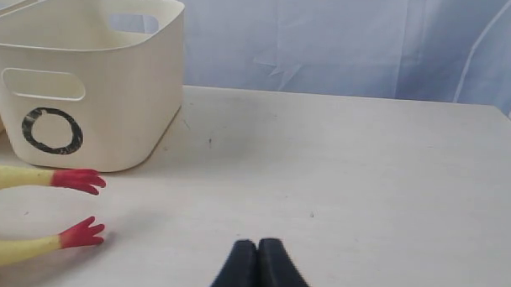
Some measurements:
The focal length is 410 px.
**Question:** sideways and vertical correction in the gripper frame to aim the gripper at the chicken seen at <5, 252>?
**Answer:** 192 millimeters left, 108 millimeters down

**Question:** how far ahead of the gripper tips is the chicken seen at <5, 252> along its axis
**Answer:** 177 millimeters

